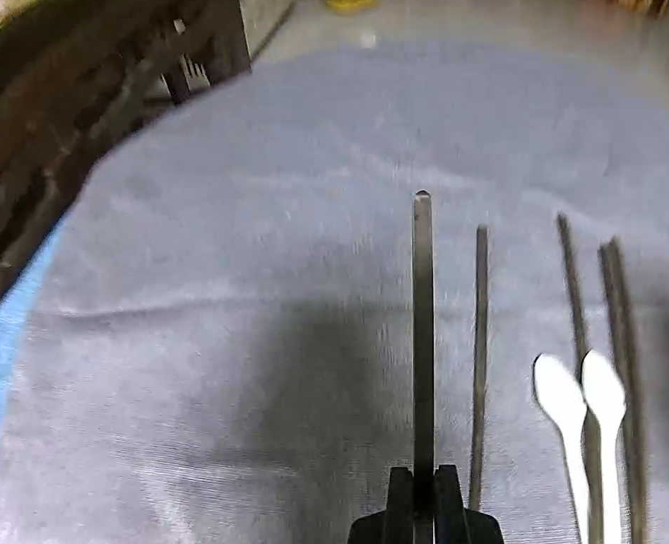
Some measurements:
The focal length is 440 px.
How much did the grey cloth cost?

Can't tell from the photo.

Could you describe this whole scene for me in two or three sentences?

A dark gripper at the bottom of the view is holding a long, thin dark stick upright over a wrinkled grey cloth. More dark sticks and a couple of white utensils lie on the cloth to the right. A dark brown structure with openings stands at the upper left, next to a strip of light blue.

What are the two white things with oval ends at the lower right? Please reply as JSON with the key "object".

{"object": "spoons"}

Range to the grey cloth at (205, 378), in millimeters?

224 millimetres

